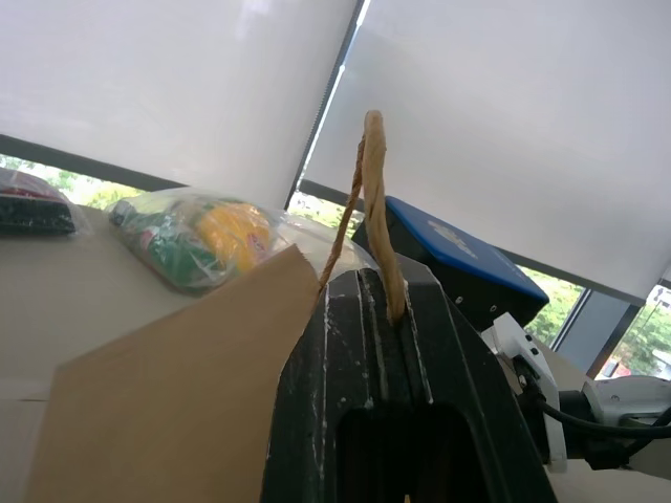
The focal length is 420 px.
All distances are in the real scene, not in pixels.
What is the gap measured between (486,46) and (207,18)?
0.546 meters

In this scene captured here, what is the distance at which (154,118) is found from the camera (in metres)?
0.686

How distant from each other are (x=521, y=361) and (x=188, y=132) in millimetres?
640

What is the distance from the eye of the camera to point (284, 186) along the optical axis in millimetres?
827

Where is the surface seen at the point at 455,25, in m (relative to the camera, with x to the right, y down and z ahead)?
(0.231, -0.446, 0.800)

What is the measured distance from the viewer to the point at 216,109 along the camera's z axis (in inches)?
28.28

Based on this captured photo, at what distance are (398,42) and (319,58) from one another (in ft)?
0.525

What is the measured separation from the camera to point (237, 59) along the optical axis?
0.696 metres

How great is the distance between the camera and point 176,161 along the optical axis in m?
0.729

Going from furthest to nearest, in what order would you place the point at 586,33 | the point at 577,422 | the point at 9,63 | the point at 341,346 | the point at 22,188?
the point at 586,33 → the point at 9,63 → the point at 22,188 → the point at 577,422 → the point at 341,346

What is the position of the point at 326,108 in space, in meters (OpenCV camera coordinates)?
(-0.020, -0.280, 0.796)

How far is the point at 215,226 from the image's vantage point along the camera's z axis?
0.484 m

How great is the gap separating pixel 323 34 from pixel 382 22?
0.115 metres

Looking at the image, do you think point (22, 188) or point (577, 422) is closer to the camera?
point (577, 422)

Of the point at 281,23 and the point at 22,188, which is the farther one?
the point at 281,23

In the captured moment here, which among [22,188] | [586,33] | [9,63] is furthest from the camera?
[586,33]

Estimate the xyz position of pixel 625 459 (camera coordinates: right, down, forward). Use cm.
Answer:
(20.9, 15.0, 29.8)

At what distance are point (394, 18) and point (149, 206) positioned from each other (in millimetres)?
568

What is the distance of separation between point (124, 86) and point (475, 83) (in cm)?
66.7

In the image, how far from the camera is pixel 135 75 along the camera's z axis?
0.649m

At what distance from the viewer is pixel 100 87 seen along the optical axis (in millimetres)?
638

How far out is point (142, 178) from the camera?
0.715 m
